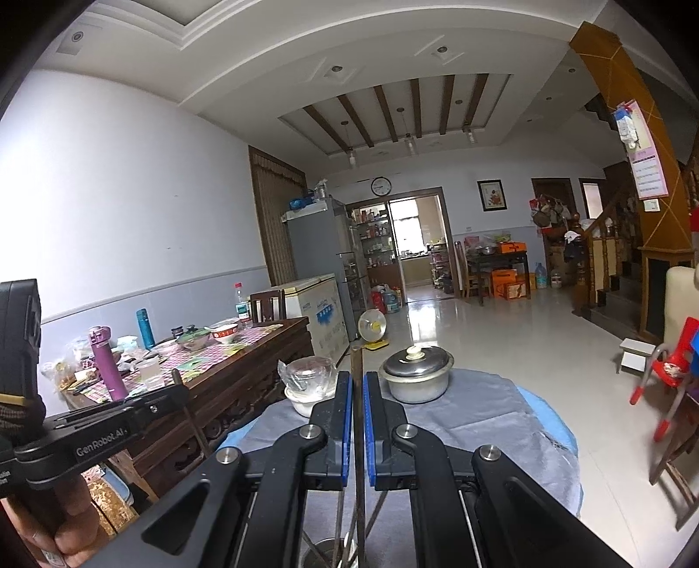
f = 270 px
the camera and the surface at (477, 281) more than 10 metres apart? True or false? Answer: False
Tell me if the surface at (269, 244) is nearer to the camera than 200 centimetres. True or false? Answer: False
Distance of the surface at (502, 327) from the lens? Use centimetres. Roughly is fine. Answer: 270 centimetres
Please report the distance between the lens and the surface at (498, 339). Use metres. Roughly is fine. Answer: 2.44 metres
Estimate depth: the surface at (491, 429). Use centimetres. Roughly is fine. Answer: 52 centimetres
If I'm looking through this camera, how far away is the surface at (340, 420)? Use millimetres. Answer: 86 millimetres
